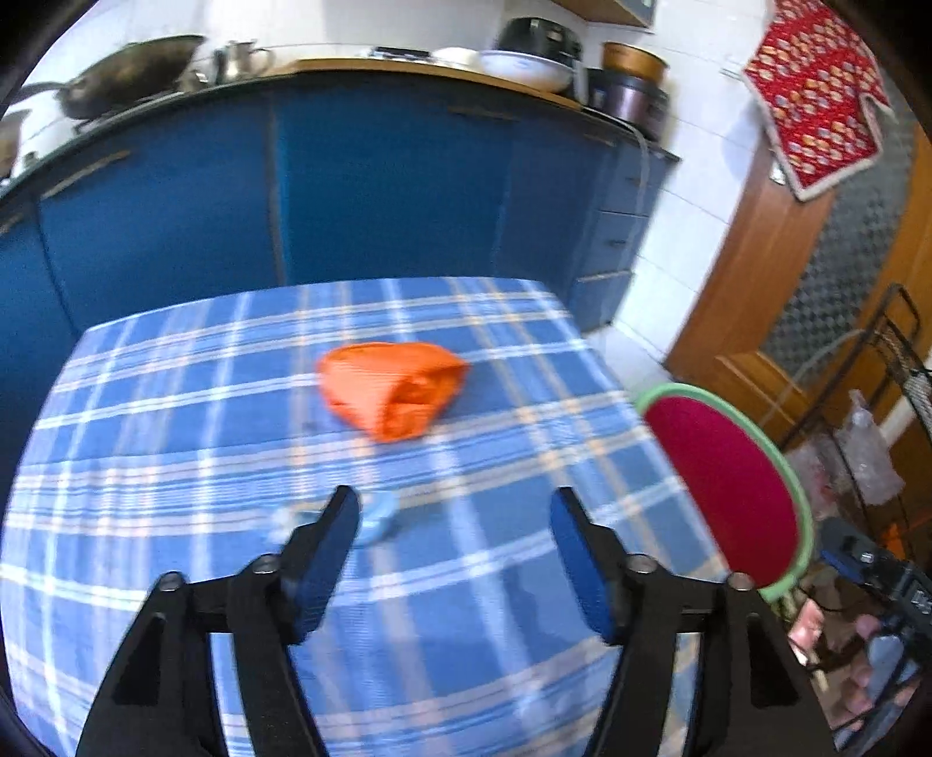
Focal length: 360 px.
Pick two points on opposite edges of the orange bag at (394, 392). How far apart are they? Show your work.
Actual span ≈ 9.1 cm
Opposite edges: (321, 392), (458, 392)
Span in the image = 458 - 321 = 137 px
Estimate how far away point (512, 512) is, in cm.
19.5
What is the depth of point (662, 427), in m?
0.356
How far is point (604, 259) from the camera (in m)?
1.071
